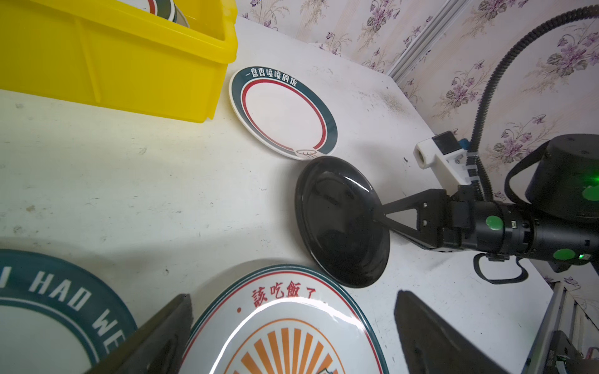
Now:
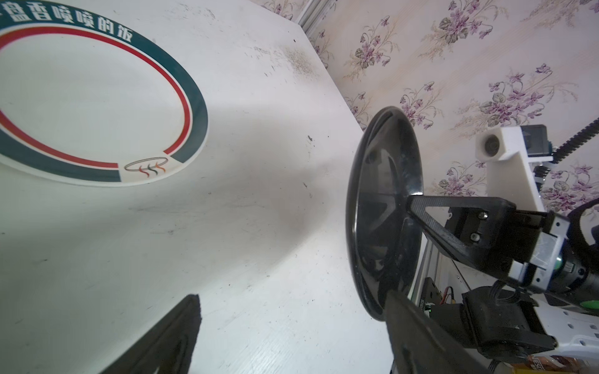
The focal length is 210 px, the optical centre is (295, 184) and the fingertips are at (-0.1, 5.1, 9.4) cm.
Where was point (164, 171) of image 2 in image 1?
[315, 156]
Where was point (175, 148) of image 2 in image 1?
[319, 147]
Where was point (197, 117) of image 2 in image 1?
[330, 132]
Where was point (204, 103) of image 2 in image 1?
[335, 124]
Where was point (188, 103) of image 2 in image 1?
[324, 123]
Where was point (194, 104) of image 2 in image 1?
[328, 124]
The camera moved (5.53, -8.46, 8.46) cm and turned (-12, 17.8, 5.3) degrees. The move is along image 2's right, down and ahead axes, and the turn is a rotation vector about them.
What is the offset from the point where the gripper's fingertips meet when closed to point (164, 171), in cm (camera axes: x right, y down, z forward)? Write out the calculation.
Same point in image 1: (315, 156)
Lens distortion: small
With the camera's turn undone = (315, 156) rotated by (12, -17.8, -5.3) degrees = (243, 109)
Disparity in x = 243 - 164 = 79 px
Pixels from centre = 243 - 295 = -52 px
Depth = (focal length * move right - pixels from centre * move ahead) / disparity = (210 * 5.53 - (-52) * 8.46) / 79 = (1161.3 - (-439.92)) / 79 = 1601.22 / 79 = 20.3 cm
Right of the camera = (x - centre x) * depth / focal length = (164 - 295) * 20.3 / 210 = -12.7 cm
Down from the camera = (y - centre y) * depth / focal length = (171 - 184) * 20.3 / 210 = -1.3 cm
From the fingertips = (right, down, depth) - fingertips = (-12.7, -1.3, 20.3) - (-0.1, 5.1, 9.4) = (-12.6, -6.4, 10.9) cm
Between the fingers? no
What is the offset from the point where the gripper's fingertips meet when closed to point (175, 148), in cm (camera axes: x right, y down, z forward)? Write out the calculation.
Same point in image 1: (319, 147)
Lens distortion: small
With the camera's turn undone = (319, 147) rotated by (12, -17.8, -5.3) degrees = (246, 99)
Disparity in x = 246 - 175 = 71 px
Pixels from centre = 246 - 295 = -49 px
Depth = (focal length * move right - pixels from centre * move ahead) / disparity = (210 * 5.53 - (-49) * 8.46) / 71 = (1161.3 - (-414.54)) / 71 = 1575.84 / 71 = 22.2 cm
Right of the camera: about -12.6 cm
Down from the camera: about -3.5 cm
From the fingertips = (right, down, depth) - fingertips = (-12.6, -3.5, 22.2) - (-0.1, 5.1, 9.4) = (-12.5, -8.6, 12.8) cm
Between the fingers? no
